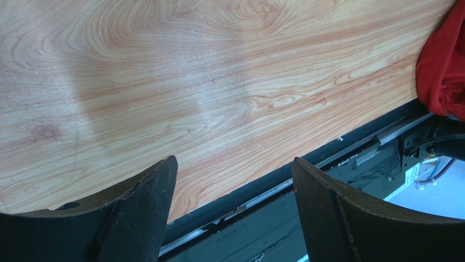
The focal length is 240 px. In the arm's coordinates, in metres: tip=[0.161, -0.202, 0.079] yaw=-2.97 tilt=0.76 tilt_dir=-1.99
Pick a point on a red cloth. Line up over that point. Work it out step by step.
Red cloth: at (441, 61)
Going straight down, the gripper lands at: (197, 135)
Error right in the picture ≈ 0.342 m
Error up in the picture ≈ 0.071 m
Picture right, in the arm's axes = (cos(yaw), sin(yaw)) = (cos(-2.97), sin(-2.97)) = (-0.985, -0.171)
Picture up, in the arm's axes = (-sin(yaw), cos(yaw)) = (0.171, -0.985)
Move = error right × picture right + error up × picture up = 0.342 × (-0.985, -0.171) + 0.071 × (0.171, -0.985) = (-0.325, -0.128) m
Target = tip + move = (0.161, -0.202) + (-0.325, -0.128) = (-0.164, -0.330) m
Length of the move = √((-0.325)² + (-0.128)²) = 0.349 m
Lined up before the move (within 0.02 m)? 0.349 ≥ 0.02, so no
